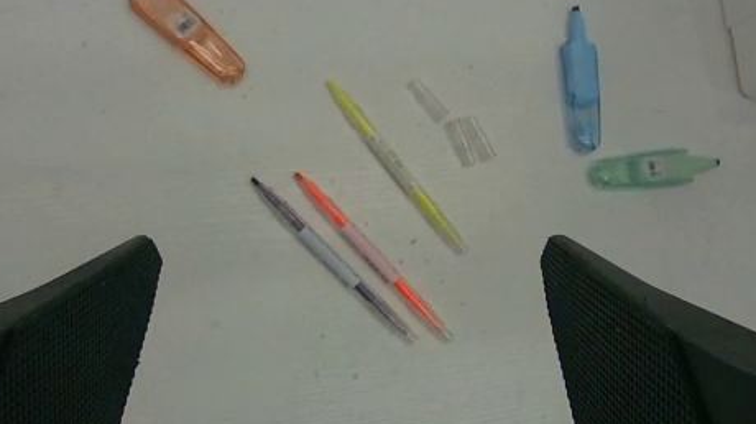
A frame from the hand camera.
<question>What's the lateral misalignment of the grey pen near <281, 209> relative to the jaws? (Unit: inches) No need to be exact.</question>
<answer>2 in left, roughly.</answer>
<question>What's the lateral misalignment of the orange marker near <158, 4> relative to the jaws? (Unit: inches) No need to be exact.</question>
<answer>5 in left, roughly.</answer>
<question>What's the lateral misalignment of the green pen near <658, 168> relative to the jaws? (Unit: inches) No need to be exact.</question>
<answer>8 in right, roughly.</answer>
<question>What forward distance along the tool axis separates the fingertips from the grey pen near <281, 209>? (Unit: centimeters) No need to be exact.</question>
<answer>About 17 cm along the axis.</answer>
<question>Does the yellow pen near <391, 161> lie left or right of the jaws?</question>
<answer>I'd say right.</answer>
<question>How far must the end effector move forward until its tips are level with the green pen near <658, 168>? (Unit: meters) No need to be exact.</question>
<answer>Looks like 0.23 m.</answer>
